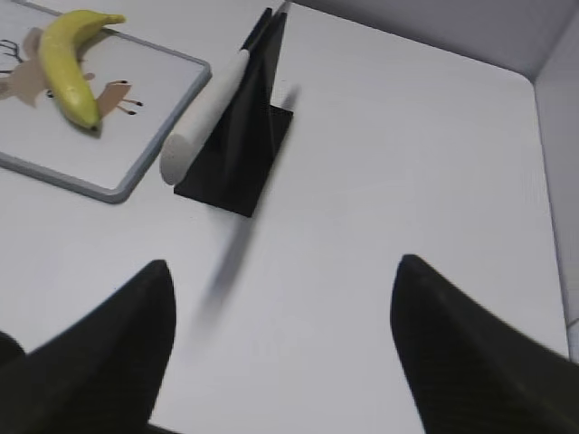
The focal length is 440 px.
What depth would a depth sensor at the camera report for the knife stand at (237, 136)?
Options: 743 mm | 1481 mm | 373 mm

373 mm

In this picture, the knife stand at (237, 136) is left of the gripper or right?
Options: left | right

left

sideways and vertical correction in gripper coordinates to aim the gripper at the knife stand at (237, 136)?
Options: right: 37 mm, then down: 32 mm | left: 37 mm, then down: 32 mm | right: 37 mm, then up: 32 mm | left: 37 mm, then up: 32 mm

left: 37 mm, then down: 32 mm

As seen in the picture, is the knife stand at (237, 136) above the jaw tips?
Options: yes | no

yes

